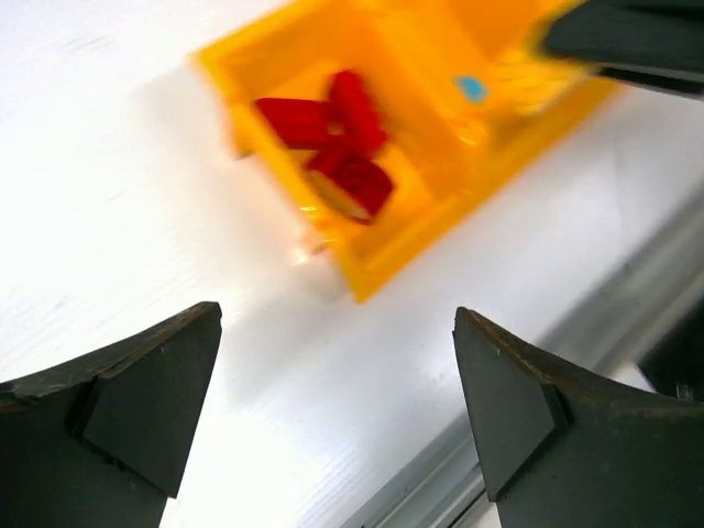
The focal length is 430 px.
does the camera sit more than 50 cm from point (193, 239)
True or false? false
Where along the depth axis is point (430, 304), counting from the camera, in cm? The depth is 33.9 cm.
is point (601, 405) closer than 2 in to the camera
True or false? false
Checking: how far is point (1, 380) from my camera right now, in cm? It's about 27.0 cm away.
